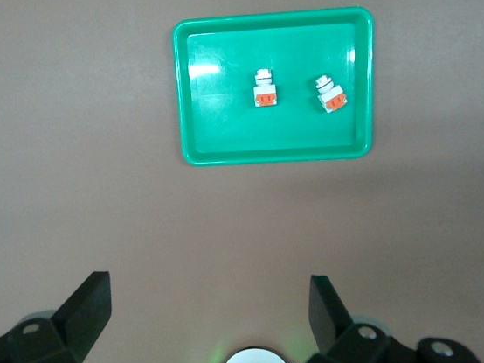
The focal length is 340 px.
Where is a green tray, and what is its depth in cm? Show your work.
Position in the image: (305, 45)
Opposite edges: (178, 95), (371, 81)
Apparent size = √((371 - 178)² + (95 - 81)²) = 194 px
Real size ≈ 33.4 cm
Distance = focal length × real size / apparent size = 340 × 33.4 / 194 = 58.5 cm
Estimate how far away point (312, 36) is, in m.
0.587
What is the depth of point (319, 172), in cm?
63.6
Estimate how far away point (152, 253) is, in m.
0.686
